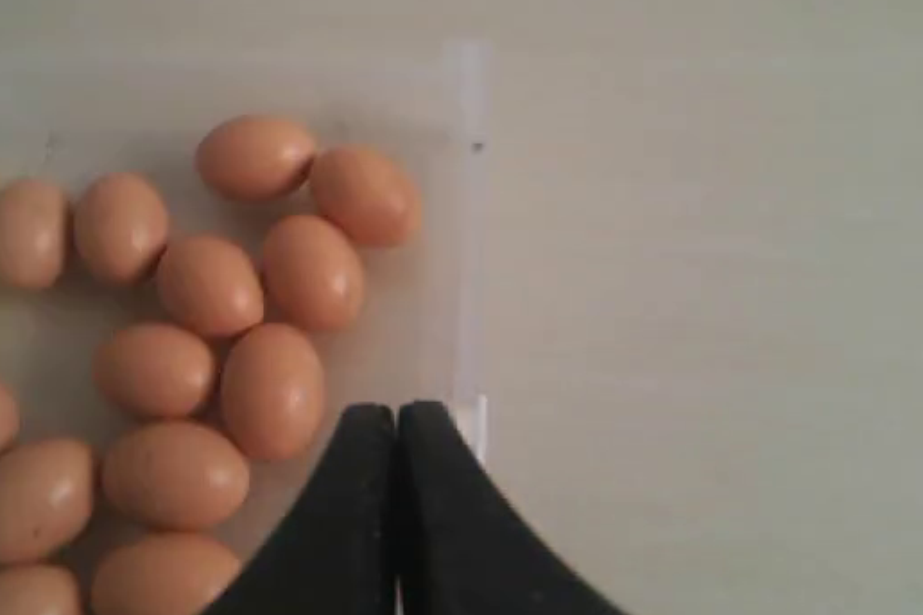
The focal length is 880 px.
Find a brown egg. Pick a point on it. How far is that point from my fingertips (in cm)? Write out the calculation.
Where the fingertips would meet: pixel (394, 472), depth ≈ 12.0 cm
Brown egg: pixel (271, 375), depth ≈ 34.7 cm
Ahead = object depth − fingertip depth = 34.7 − 12.0 = 22.7 cm
Right of the fingertips ≈ -4.5 cm
Down from the fingertips ≈ 2.6 cm
Straight-line distance = √(ahead² + right² + down²) = √(22.7² + (-4.5)² + 2.6²) = 23.3 cm
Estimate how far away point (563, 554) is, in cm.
35.7
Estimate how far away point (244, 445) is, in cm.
35.0
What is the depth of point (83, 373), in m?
0.40
